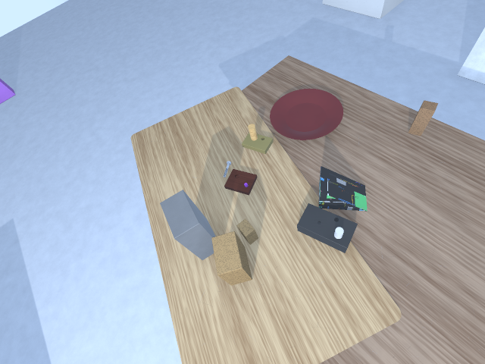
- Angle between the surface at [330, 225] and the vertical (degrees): 90
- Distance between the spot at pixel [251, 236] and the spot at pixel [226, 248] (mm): 83
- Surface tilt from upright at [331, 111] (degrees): 68
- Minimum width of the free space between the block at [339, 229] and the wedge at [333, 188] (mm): 12
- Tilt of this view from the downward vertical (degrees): 34
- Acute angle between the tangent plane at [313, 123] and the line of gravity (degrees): 90
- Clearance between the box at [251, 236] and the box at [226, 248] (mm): 11
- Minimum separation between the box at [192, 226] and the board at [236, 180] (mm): 85
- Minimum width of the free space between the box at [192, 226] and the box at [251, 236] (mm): 49
